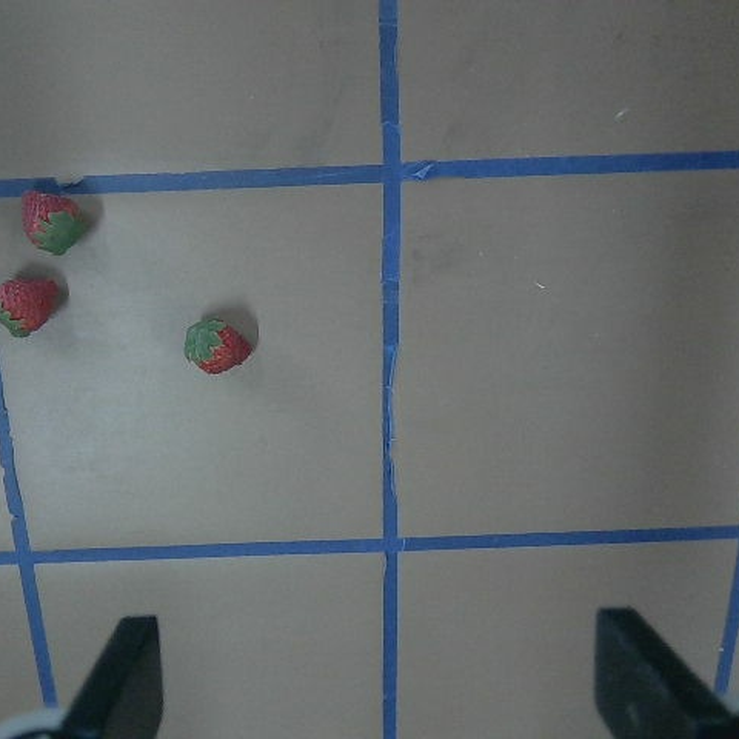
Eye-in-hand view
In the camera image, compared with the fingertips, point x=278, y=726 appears lower.
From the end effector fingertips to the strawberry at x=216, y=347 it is 26 centimetres.
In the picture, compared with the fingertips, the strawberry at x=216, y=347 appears higher.
